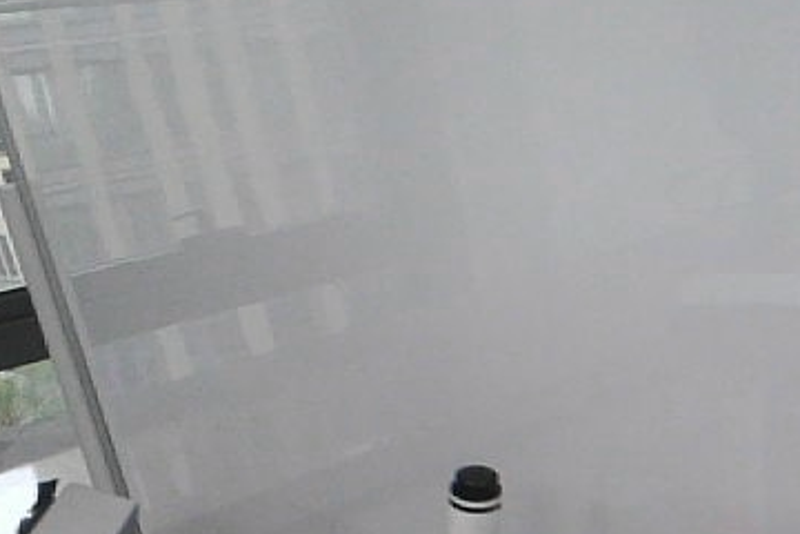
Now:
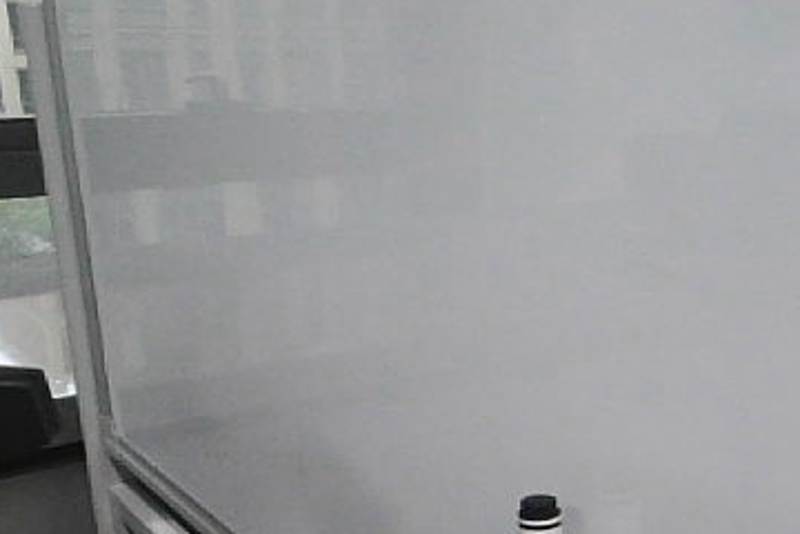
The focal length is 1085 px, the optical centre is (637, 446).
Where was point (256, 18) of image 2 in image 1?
[240, 145]
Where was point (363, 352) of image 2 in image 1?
[388, 446]
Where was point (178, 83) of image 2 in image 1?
[175, 220]
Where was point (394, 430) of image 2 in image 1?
[430, 517]
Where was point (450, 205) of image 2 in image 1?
[451, 287]
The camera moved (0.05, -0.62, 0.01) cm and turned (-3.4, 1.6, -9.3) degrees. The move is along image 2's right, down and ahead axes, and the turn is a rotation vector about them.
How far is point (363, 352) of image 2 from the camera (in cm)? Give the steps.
Same point in image 1: (388, 446)
Lens distortion: small
Without the rotation = (388, 446) rotated by (3.4, -1.6, 9.3) degrees = (364, 338)
Shift in y = 338 - 352 = -14 px
Pixels from centre = 338 - 446 = -108 px
Depth = (focal length * move down - pixels from centre * move ahead) / shift = (1085 * (-0.62) - (-108) * 0.01) / (-14) = (-672.7 - (-1.08)) / (-14) = -671.62 / (-14) = 48.0 cm
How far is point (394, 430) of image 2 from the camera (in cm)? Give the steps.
Same point in image 1: (430, 517)
Lens distortion: small
Without the rotation = (430, 517) rotated by (3.4, -1.6, 9.3) degrees = (395, 416)
Shift in y = 416 - 430 = -14 px
Pixels from centre = 416 - 446 = -30 px
Depth = (focal length * move down - pixels from centre * move ahead) / shift = (1085 * (-0.62) - (-30) * 0.01) / (-14) = (-672.7 - (-0.3)) / (-14) = -672.4 / (-14) = 48.0 cm
